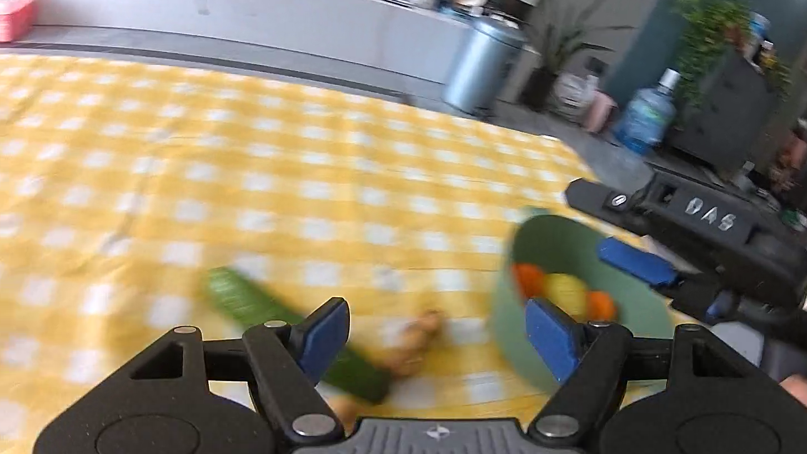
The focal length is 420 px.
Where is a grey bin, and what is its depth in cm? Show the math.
Location: (479, 68)
Endpoints: (457, 53), (507, 77)
Size in pixels = √((507 - 457)² + (77 - 53)²) = 55 px
True size ≈ 23.0 cm
Depth = focal length · true size / size in pixels = 420 · 23.0 / 55 = 175.6 cm
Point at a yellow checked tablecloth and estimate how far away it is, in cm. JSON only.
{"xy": [269, 191], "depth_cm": 38.2}
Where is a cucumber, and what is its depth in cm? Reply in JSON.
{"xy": [252, 307], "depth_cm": 25.0}
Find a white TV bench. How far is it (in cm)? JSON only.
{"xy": [241, 2], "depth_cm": 135.0}
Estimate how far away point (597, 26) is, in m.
2.12
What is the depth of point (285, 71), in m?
1.42
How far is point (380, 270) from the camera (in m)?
0.36
